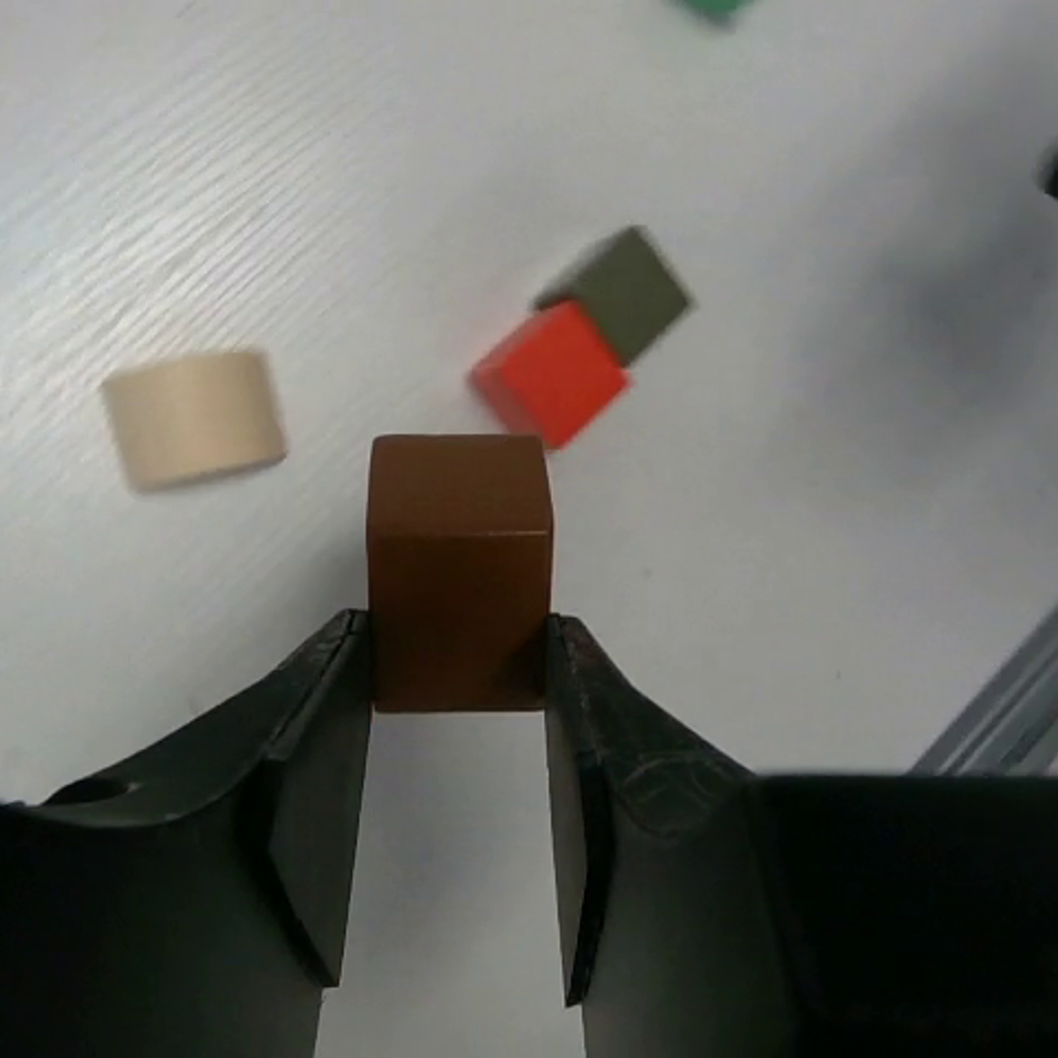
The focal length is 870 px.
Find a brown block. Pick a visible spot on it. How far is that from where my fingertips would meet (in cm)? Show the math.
Where the fingertips would meet: pixel (459, 634), depth ~ 14.9 cm
Brown block: pixel (459, 523), depth ~ 13.6 cm
Ahead = object depth - fingertip depth = 13.6 - 14.9 = -1.3 cm
Right of the fingertips ~ 0.1 cm
Down from the fingertips ~ -1.9 cm
Total distance = sqrt(ahead**2 + right**2 + down**2) = sqrt((-1.3)**2 + 0.1**2 + (-1.9)**2) = 2.3 cm
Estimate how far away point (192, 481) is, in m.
0.237
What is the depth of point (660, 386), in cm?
27.6
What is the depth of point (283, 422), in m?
0.243
